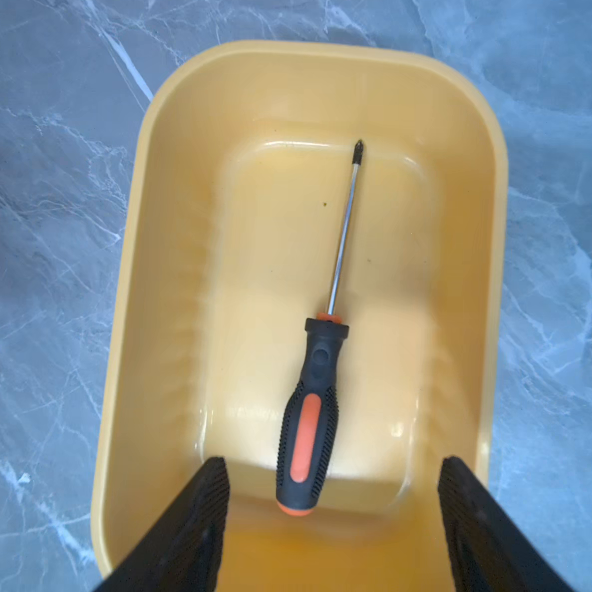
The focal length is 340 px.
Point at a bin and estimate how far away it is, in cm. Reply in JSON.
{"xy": [259, 116], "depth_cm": 19.1}
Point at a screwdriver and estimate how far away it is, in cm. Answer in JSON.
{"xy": [309, 422], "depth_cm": 17.3}
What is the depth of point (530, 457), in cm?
20.0
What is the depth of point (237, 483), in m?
0.202
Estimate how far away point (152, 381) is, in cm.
16.8
